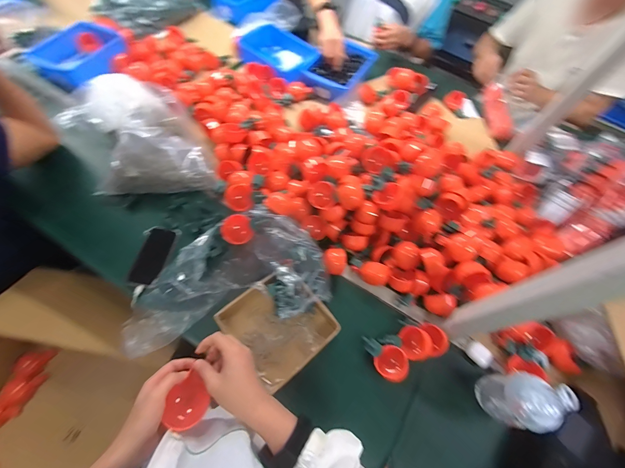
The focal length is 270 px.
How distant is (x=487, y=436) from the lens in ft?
1.732

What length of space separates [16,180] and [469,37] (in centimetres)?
212.3

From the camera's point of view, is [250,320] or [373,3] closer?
[250,320]

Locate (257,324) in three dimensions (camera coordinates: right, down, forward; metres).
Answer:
(-0.120, 0.196, 0.589)

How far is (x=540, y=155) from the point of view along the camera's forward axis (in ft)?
2.606

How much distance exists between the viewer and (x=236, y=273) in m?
0.649

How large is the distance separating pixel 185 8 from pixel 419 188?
1149 mm

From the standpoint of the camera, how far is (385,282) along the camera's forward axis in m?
0.635

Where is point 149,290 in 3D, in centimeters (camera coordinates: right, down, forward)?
(-35.3, 12.3, 59.0)

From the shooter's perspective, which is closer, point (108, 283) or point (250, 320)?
point (250, 320)

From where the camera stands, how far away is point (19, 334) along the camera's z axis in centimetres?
70.1

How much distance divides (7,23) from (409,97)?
4.423 ft

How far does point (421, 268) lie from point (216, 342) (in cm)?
46.6

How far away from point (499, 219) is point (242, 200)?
66.1 cm

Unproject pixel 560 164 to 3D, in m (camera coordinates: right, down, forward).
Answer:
(0.695, -0.194, 0.764)

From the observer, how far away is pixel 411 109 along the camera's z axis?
0.953 metres

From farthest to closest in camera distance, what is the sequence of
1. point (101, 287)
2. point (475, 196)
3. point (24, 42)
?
point (24, 42), point (101, 287), point (475, 196)

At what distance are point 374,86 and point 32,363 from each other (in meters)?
1.340

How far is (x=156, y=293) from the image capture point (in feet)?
1.934

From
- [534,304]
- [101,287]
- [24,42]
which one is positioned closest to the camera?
[534,304]

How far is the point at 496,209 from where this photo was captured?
2.379 ft

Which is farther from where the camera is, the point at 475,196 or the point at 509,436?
the point at 475,196

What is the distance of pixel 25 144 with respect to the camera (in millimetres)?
674
